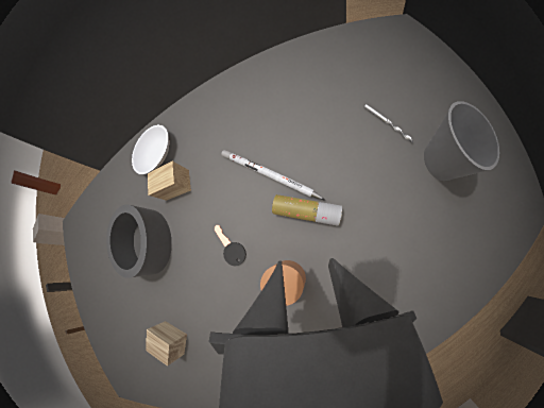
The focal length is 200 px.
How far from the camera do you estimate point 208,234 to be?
9.39 inches

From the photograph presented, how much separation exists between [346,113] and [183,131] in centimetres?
23.7

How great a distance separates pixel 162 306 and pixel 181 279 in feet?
0.204

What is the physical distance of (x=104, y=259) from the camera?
11.09 inches

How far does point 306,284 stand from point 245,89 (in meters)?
0.273

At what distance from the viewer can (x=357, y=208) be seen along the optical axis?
0.205 meters

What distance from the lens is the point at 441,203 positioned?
0.181m

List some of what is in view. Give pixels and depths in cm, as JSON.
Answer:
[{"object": "cup", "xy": [471, 137], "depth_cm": 14.0}, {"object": "block", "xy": [168, 181], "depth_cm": 22.2}, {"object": "battery", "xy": [307, 209], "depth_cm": 19.6}, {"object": "cylinder", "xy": [290, 279], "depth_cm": 17.3}, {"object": "pen", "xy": [271, 174], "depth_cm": 22.4}, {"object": "key", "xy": [232, 249], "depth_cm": 22.5}]

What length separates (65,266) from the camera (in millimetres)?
1413

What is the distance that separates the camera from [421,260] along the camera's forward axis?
178 mm

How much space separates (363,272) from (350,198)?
8.2 centimetres

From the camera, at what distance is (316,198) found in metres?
0.213

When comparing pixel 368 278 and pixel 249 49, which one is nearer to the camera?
pixel 368 278

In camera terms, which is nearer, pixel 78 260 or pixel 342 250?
pixel 342 250

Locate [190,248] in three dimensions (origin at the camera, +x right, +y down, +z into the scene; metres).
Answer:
(-0.104, 0.057, 0.241)

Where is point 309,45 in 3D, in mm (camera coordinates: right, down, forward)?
(62, -262, 258)

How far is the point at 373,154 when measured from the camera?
21.0cm

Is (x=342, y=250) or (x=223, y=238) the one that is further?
(x=223, y=238)
